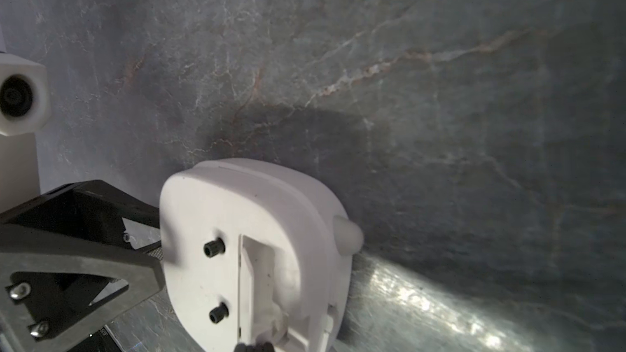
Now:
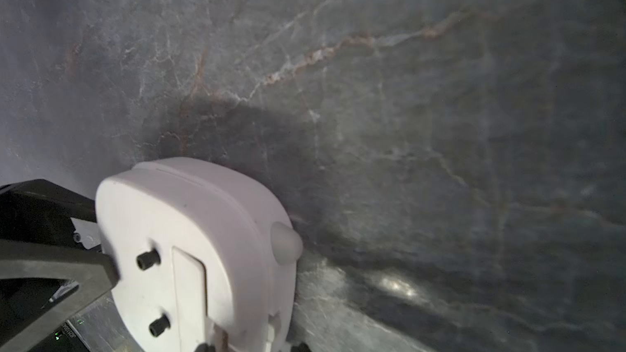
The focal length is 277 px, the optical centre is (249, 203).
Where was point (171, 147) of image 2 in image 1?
[222, 152]
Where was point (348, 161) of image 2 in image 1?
[401, 165]
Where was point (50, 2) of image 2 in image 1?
[116, 24]
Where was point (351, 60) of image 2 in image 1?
[407, 73]
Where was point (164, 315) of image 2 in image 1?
[222, 303]
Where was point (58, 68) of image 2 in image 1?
[117, 82]
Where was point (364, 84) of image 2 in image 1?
[419, 95]
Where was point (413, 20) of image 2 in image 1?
[469, 38]
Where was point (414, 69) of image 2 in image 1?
[470, 81]
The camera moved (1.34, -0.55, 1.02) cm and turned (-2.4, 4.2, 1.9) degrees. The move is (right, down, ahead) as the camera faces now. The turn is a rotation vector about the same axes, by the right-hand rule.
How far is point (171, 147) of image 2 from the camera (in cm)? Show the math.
In image 1: (222, 152)
Lens distortion: small
Without the rotation = (222, 152) rotated by (2.4, -4.2, -1.9) degrees = (199, 141)
Shift in x = 199 − 171 = 28 px
Pixels from centre = 199 − 249 = -50 px
Depth = (focal length × move right − pixels from centre × move ahead) / shift = (277 × 1.34 − (-50) × 1.02) / 28 = (371.18 − (-51)) / 28 = 422.18 / 28 = 15.1 cm
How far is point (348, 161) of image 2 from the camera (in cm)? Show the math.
In image 1: (401, 165)
Lens distortion: small
Without the rotation = (401, 165) rotated by (2.4, -4.2, -1.9) degrees = (375, 150)
Shift in x = 375 − 348 = 27 px
Pixels from centre = 375 − 249 = 126 px
Depth = (focal length × move right − pixels from centre × move ahead) / shift = (277 × 1.34 − 126 × 1.02) / 27 = (371.18 − 128.52) / 27 = 242.66 / 27 = 9.0 cm
